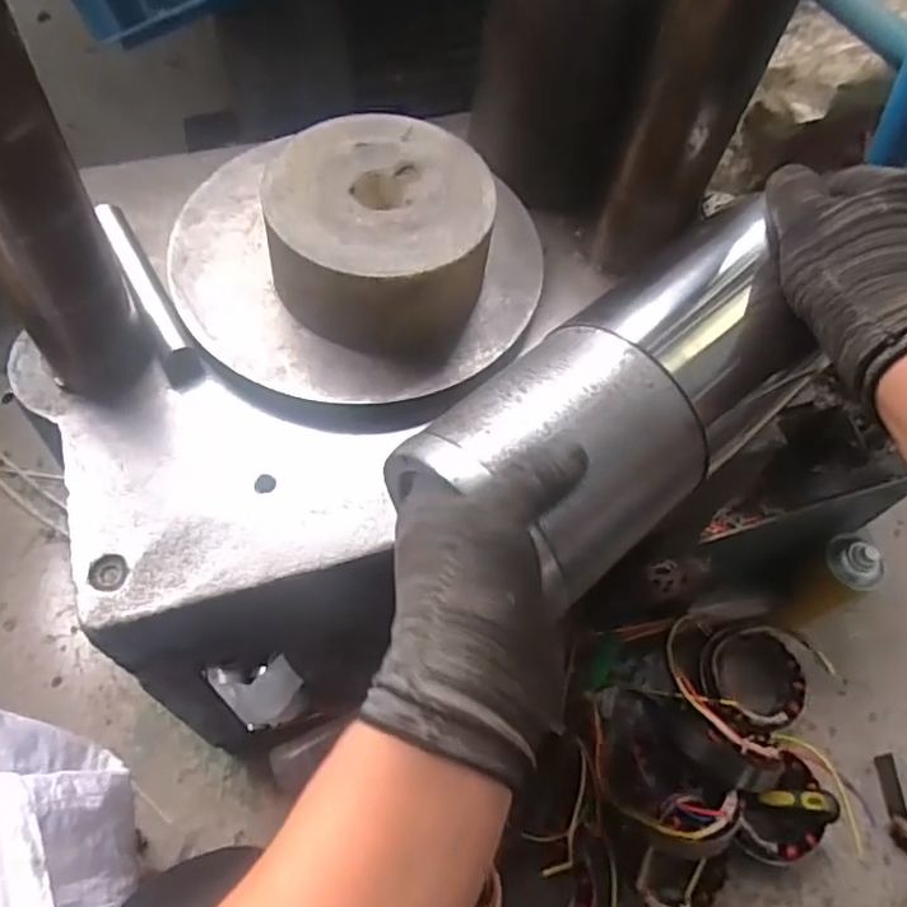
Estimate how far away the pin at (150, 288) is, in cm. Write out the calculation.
Endpoints: (100, 203), (193, 385)
Actual span ~ 14.2 cm
Apparent span = sqrt((193 - 100)**2 + (385 - 203)**2) = 204 px
Focal length ~ 720 px
Distance from the camera = focal length * actual span / apparent span = 720 * 14.2 / 204 = 50.1 cm
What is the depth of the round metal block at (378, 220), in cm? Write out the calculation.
Endpoints: (383, 113), (383, 356)
Actual span ~ 16.2 cm
Apparent span = 356 - 113 = 243 px
Distance from the camera = focal length * actual span / apparent span = 720 * 16.2 / 243 = 48.0 cm
